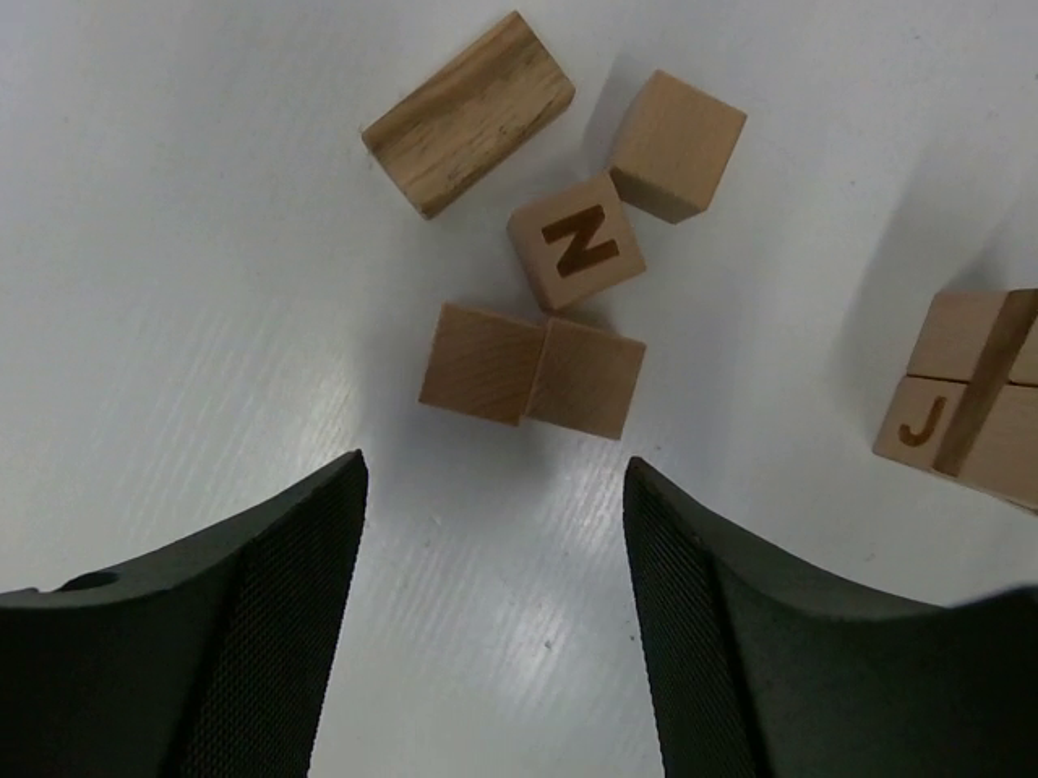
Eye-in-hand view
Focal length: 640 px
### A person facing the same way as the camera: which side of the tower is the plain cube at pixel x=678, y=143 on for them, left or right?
left

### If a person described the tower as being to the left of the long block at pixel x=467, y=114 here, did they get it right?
no

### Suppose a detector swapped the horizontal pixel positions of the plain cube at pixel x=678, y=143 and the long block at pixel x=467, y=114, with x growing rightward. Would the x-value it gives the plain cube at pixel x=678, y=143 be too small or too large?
too small

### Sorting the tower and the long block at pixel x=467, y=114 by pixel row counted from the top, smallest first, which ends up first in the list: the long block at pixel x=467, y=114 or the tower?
the long block

